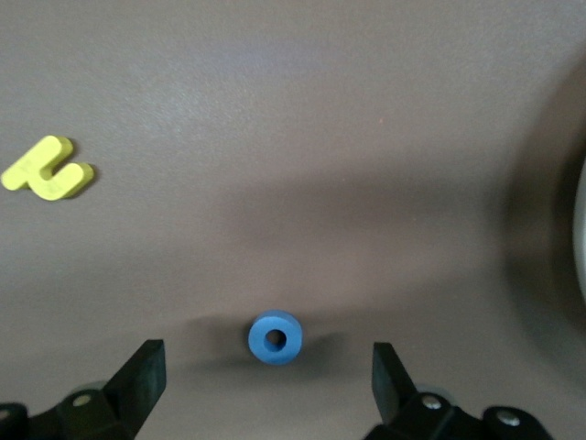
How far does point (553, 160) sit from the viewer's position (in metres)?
0.150

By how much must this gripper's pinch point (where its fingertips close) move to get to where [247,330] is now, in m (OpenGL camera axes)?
(-0.012, 0.007, -0.007)

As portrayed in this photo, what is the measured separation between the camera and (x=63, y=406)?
0.102 meters

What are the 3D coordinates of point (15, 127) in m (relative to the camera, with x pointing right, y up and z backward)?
(-0.128, 0.043, -0.160)

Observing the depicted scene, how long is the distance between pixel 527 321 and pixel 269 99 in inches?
6.10

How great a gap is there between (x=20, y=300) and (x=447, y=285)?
0.207 meters

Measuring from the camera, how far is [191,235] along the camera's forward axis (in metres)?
0.164

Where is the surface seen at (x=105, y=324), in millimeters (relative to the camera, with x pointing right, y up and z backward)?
(-94, -51, -174)

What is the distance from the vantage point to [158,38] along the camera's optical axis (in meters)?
0.150

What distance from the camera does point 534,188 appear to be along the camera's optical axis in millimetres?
152

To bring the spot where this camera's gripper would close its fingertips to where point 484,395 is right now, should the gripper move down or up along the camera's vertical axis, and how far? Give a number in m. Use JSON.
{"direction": "down", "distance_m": 0.025}

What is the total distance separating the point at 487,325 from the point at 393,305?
45 millimetres

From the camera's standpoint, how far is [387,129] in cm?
15.2

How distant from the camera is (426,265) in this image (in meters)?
0.162

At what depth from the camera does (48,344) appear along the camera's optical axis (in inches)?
7.00

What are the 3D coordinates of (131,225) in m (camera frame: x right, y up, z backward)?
(-0.077, -0.002, -0.165)

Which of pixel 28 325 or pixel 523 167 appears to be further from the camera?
pixel 28 325

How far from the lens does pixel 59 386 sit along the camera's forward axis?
18.2cm

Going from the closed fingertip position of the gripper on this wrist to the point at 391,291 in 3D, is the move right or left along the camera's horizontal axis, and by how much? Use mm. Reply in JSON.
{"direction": "right", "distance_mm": 56}

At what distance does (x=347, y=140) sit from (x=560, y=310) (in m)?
0.125

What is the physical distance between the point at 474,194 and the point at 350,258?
6.1 centimetres

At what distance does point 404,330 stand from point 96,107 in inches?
6.85

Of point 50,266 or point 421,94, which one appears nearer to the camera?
point 421,94

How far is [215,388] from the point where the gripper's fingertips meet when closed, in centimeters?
4.1
